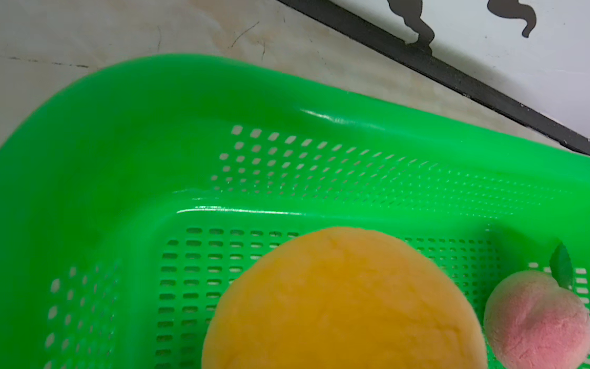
Prompt: Which is closer: pixel (323, 331), pixel (165, 242)?
a. pixel (165, 242)
b. pixel (323, 331)
Response: b

Prompt: I'd like the distance from the camera to pixel (23, 259).
a. 6.2 centimetres
b. 3.9 centimetres
c. 2.4 centimetres
d. 10.0 centimetres
Response: d

Prompt: Distance of pixel (323, 331) relative to pixel (271, 107)?
a. 31.2 centimetres
b. 8.1 centimetres
c. 15.9 centimetres
Response: b

Prompt: How far is pixel (271, 107) from where the picture was taken?
a. 5.8 centimetres
b. 8.7 centimetres
c. 19.5 centimetres
d. 13.1 centimetres
Response: d

Prompt: Tell me how far into the scene pixel (509, 209) sits, measured from the camera.
a. 40.5 centimetres
b. 25.8 centimetres
Response: b

